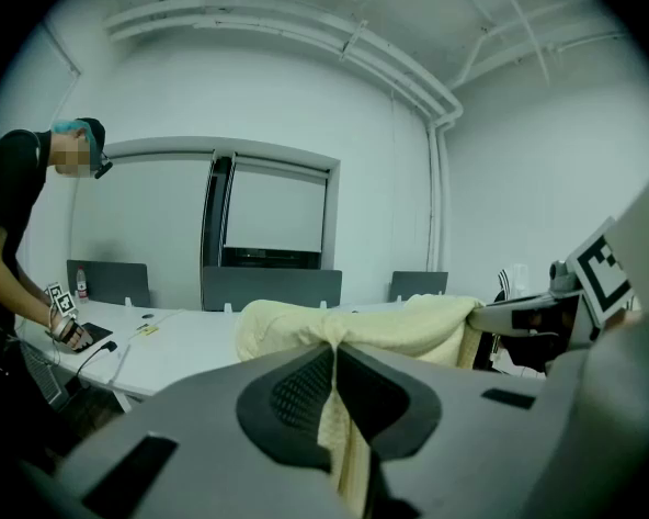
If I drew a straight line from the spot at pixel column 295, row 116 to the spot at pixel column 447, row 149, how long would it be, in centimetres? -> 174
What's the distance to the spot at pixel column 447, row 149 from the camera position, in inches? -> 57
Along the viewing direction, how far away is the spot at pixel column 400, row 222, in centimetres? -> 129
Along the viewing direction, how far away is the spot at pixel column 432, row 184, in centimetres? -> 142
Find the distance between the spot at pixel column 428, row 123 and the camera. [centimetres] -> 136
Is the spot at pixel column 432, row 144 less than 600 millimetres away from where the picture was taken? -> no
